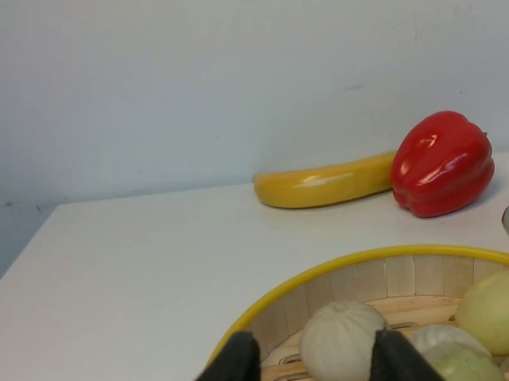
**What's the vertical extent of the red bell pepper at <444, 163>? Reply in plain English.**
As it sits, the red bell pepper at <444, 163> is 0.073m tall.

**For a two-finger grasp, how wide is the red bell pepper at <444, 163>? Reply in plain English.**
The red bell pepper at <444, 163> is approximately 0.081m in width.

